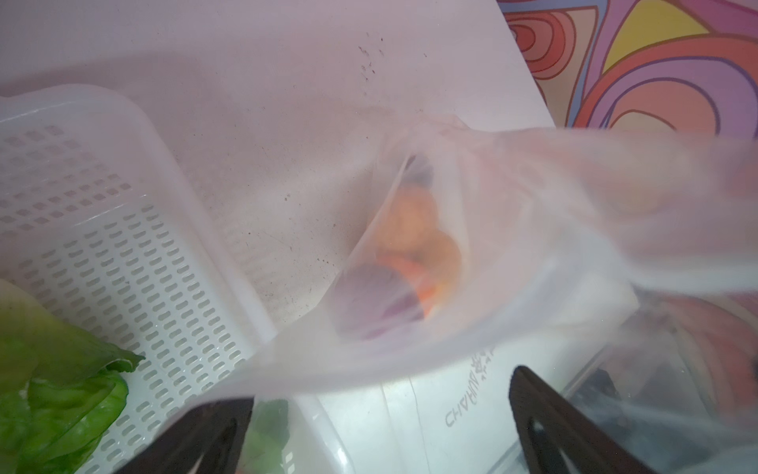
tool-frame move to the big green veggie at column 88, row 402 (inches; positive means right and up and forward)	(-7.7, -3.4, +2.0)
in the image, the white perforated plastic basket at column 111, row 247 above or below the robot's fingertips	above
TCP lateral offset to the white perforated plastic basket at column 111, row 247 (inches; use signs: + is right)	-10.0
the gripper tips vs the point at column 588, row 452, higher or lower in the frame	higher
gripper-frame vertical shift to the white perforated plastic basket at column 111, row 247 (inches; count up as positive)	-1.5
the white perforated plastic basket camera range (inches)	9.9
